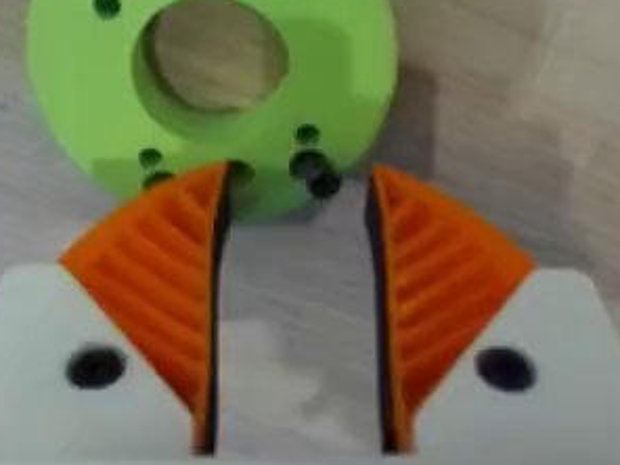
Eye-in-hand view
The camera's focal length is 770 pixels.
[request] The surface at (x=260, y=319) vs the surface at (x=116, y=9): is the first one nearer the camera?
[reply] no
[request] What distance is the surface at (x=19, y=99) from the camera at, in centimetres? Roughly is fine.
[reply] Depth: 20 centimetres.
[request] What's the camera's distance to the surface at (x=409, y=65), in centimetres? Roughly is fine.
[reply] Roughly 20 centimetres.
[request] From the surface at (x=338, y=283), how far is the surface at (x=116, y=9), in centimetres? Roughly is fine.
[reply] Approximately 11 centimetres.
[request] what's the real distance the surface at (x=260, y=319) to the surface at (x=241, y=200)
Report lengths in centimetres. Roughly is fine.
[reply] About 5 centimetres, straight-line.
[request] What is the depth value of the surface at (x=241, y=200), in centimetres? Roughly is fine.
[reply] Close to 21 centimetres.
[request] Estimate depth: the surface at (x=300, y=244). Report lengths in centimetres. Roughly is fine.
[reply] Its depth is about 23 centimetres.
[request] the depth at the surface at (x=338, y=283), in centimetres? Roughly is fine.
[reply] Estimated at 24 centimetres.
